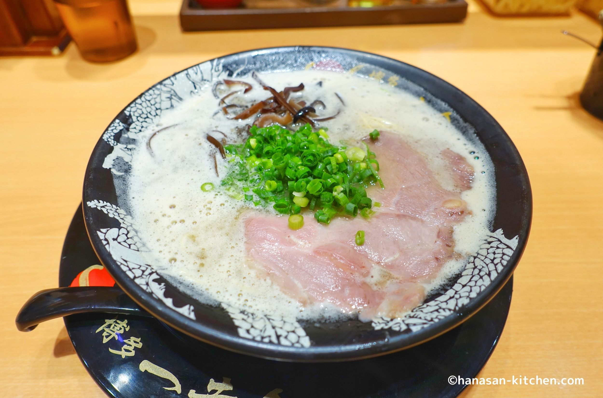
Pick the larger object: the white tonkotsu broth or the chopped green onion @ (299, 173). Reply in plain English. the white tonkotsu broth
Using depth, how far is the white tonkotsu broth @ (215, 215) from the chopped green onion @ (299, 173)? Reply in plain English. About 0.048 m.
